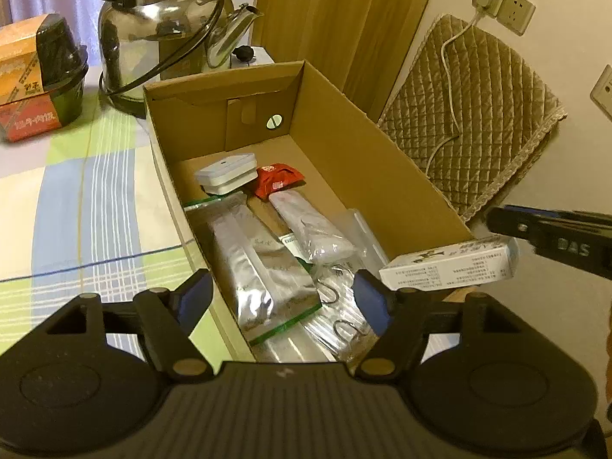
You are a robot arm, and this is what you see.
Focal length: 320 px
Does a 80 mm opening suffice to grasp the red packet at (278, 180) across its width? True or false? True.
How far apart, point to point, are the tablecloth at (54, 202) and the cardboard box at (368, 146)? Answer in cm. Roughly 39.2 cm.
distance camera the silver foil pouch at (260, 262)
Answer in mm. Roughly 259 mm.
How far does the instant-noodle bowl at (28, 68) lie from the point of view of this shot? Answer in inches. Roughly 11.8 in.
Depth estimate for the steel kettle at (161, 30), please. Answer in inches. Roughly 14.7 in.
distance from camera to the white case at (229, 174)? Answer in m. Roughly 0.344 m.
